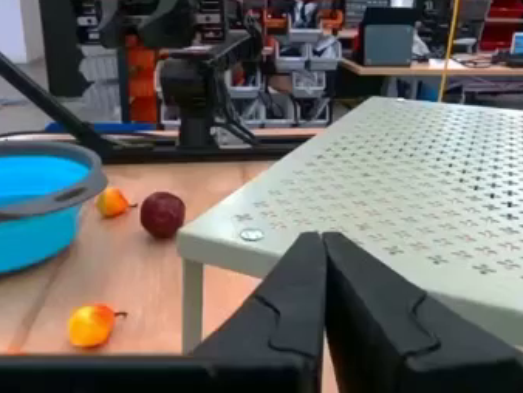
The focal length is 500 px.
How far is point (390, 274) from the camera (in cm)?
8.2
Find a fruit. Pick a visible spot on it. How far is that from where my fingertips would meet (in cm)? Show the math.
Where the fingertips would meet: at (318, 252), depth ≈ 10.9 cm
Fruit: at (163, 208), depth ≈ 50.0 cm
Ahead = object depth − fingertip depth = 50.0 − 10.9 = 39.1 cm
Right of the fingertips ≈ -11.7 cm
Down from the fingertips ≈ 2.3 cm
Total distance = √(ahead² + right² + down²) = √(39.1² + (-11.7)² + 2.3²) = 40.9 cm
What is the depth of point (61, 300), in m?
0.41
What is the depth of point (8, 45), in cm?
465.8
